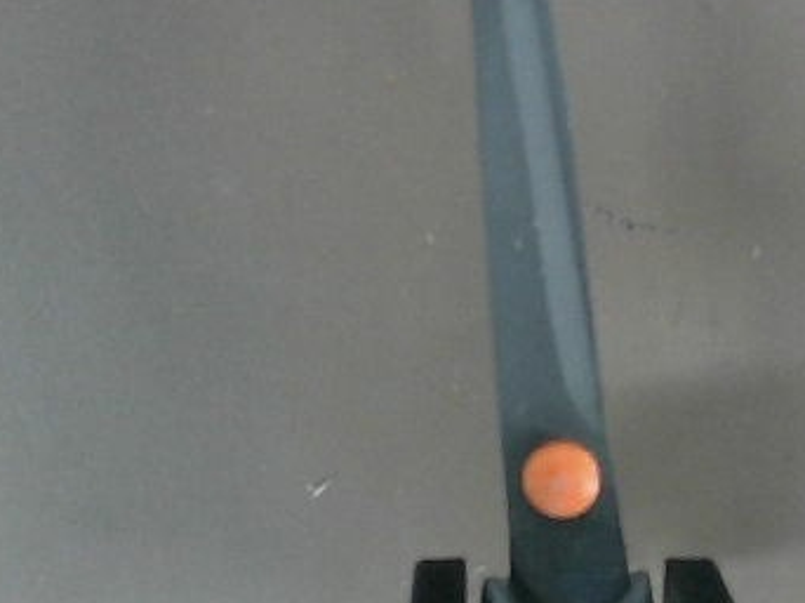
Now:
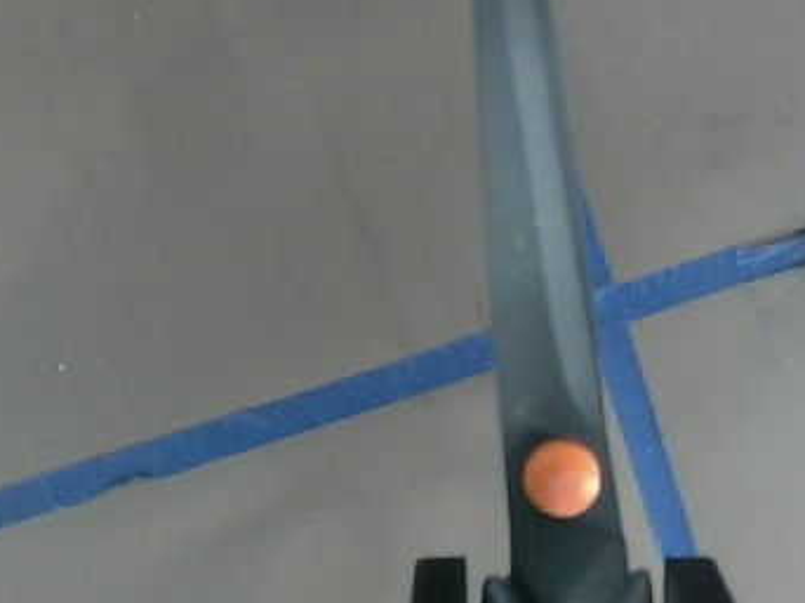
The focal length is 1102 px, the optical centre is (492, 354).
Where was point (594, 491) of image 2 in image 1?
moved
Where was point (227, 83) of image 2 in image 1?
out of view
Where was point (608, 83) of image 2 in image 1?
out of view
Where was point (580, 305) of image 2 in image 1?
moved
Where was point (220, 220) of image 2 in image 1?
out of view
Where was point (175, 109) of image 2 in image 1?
out of view
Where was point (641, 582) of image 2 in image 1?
on the gripper
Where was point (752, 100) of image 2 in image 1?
out of view
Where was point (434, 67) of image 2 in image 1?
out of view
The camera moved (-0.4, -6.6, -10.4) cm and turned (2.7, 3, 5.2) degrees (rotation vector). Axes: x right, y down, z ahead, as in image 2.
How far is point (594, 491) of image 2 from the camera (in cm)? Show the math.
Match in image 1: it moved, so can't triangulate
Depth by eye ≈ 14.0 cm
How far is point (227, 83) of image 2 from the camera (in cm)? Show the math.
Match in image 1: out of view, so can't triangulate
Depth by eye ≈ 24.8 cm
